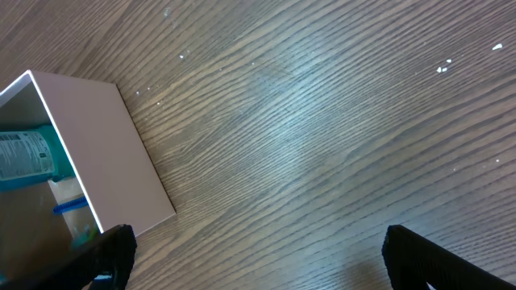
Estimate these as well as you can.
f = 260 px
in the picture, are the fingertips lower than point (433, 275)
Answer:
No
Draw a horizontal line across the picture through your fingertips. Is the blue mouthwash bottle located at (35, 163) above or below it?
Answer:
Above
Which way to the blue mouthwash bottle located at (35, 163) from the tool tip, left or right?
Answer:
Left
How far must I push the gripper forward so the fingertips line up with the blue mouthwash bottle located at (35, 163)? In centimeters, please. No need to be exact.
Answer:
19cm
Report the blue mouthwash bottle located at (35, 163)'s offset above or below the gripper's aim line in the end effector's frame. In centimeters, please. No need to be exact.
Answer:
Down: 8cm
